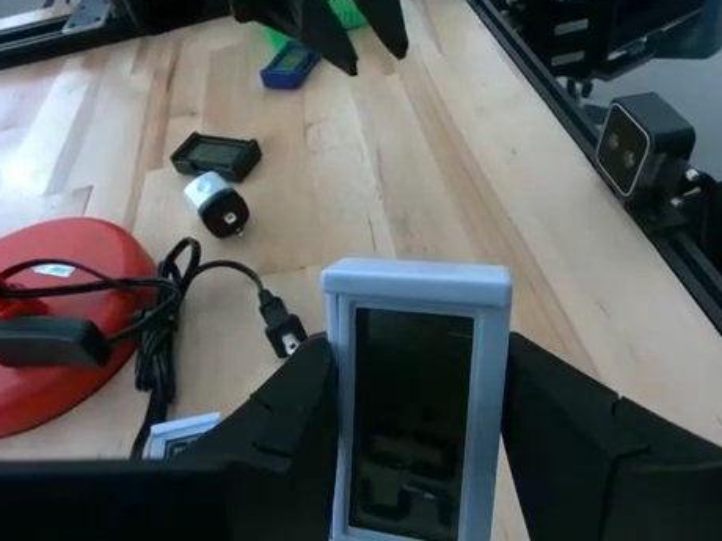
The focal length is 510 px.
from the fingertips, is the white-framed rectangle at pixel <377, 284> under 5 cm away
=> yes
